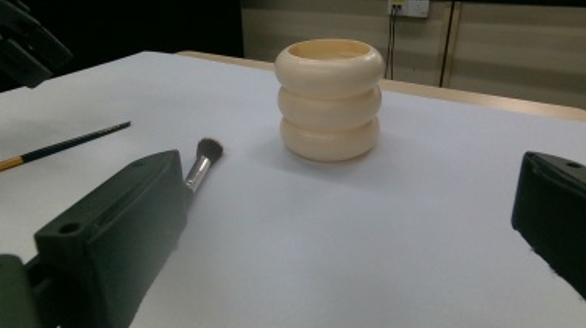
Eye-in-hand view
1. Counting pixel columns from the left edge, does the makeup brush @ column 203, row 157 sit in a higher-numbered column than the cup?
(A) no
(B) yes
A
2. Starting at the cup in the picture, which horizontal direction leads toward the makeup brush @ column 203, row 157, left or right?
(A) left
(B) right
A
3. If the image is read out row by row starting from the top, is the makeup brush @ column 203, row 157 reached before the cup?
(A) yes
(B) no
B
4. Would a gripper nudging the thin brush @ column 55, row 146 straight to the image's vertical midline push it right or left?
(A) left
(B) right
B
